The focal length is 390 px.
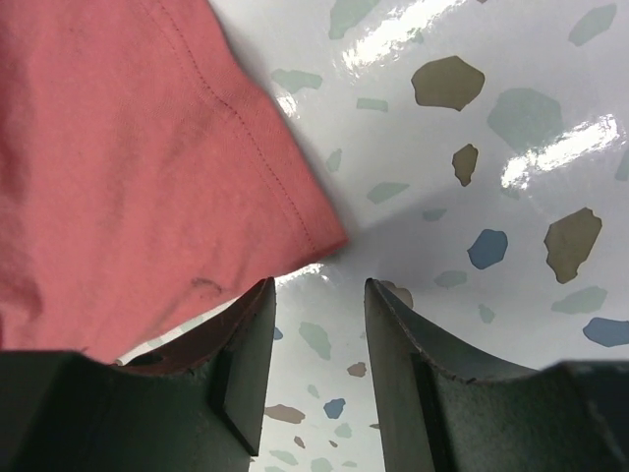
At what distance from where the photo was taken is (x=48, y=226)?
0.663 ft

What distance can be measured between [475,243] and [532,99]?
0.049 m

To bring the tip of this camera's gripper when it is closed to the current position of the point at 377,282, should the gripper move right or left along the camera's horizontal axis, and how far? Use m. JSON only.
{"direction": "right", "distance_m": 0.021}

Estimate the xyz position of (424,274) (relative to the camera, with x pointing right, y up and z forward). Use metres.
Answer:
(0.039, -0.012, 0.147)

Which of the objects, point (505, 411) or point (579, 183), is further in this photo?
point (579, 183)

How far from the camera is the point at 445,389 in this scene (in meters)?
0.053

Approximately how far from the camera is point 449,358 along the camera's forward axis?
0.243ft

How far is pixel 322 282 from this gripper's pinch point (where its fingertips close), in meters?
0.013

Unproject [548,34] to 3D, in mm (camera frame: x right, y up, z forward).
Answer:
(63, 58, 107)

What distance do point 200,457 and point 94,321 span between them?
19.1cm

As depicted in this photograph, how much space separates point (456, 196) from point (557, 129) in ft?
0.116

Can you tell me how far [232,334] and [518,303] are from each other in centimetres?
10.5

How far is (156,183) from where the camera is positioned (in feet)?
0.555

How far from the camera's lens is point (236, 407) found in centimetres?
8.2

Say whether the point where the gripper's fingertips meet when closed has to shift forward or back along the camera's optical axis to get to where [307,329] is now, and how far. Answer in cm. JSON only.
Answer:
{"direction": "forward", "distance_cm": 2.6}

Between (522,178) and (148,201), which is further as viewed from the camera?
(148,201)

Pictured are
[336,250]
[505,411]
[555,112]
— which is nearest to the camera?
[505,411]

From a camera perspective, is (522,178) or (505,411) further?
(522,178)

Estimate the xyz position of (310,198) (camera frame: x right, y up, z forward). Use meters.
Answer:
(-0.005, 0.017, 0.149)

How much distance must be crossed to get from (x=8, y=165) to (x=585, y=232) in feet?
0.839

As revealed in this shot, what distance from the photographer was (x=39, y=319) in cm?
23.8

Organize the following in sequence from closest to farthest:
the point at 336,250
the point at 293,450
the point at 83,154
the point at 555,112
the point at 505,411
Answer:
the point at 505,411, the point at 555,112, the point at 336,250, the point at 83,154, the point at 293,450

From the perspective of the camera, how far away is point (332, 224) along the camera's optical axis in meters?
0.151

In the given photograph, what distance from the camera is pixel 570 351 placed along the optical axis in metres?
0.141

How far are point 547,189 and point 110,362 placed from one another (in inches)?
9.78

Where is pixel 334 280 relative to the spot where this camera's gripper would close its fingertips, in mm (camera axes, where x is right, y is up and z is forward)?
(6, 2, 11)

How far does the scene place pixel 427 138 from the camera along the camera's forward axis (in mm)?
128
